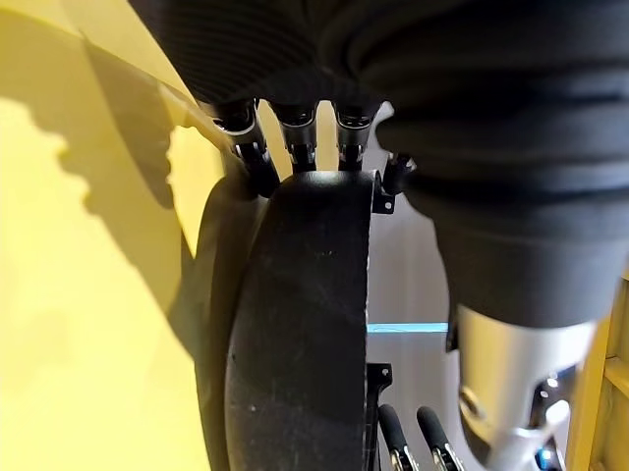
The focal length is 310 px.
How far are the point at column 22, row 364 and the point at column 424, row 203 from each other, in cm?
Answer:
9.2
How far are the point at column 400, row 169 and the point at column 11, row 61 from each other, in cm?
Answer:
13.4
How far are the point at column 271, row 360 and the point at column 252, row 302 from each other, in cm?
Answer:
2.4
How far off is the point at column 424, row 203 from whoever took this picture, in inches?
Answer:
2.5
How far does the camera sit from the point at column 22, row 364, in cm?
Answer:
6.6
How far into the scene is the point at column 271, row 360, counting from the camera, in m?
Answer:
0.108
